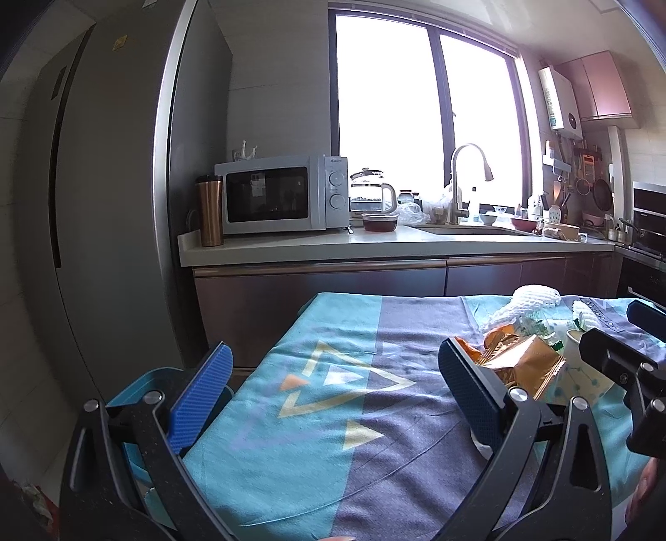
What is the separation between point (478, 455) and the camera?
0.147 metres

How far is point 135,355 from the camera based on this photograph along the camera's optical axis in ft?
1.854

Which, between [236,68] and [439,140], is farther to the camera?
[439,140]

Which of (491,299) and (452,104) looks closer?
(491,299)

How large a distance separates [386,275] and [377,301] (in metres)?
0.213

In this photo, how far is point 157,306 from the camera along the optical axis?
1.774 ft

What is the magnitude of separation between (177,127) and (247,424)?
746 millimetres

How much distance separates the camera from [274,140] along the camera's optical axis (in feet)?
3.486

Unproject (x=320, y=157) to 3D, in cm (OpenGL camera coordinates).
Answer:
(-4.4, 35.0, -74.2)

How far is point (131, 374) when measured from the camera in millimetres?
580

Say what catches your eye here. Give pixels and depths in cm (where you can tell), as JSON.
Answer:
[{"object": "tall grey fridge", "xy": [104, 208]}, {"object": "gold foil wrapper", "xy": [525, 366], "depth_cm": 17.9}, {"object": "blue bin", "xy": [137, 391]}]

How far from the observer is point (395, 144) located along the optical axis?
1256mm

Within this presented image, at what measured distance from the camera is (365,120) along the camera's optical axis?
1.209 metres

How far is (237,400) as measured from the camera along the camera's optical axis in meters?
0.230

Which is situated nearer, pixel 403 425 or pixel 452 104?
pixel 403 425

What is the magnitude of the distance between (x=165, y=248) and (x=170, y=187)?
0.166m

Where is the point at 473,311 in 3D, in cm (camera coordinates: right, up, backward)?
(25.2, -7.6, -41.3)

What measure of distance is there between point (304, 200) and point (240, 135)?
0.600 meters
